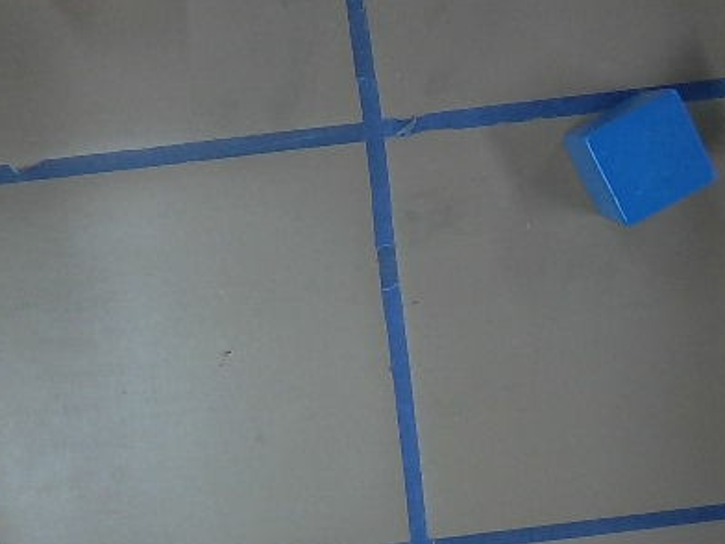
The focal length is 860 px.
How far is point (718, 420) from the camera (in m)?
0.490
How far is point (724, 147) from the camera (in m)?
0.458
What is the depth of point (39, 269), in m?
0.458
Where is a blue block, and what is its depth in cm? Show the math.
Pixel: (642, 158)
Opposite edges: (585, 184), (694, 130)
Size in the image = √((694 − 585)² + (184 − 130)²) = 122 px
Actual size ≈ 5.7 cm
Depth = focal length × actual size ÷ size in the image = 860 × 5.7 ÷ 122 = 40.2 cm
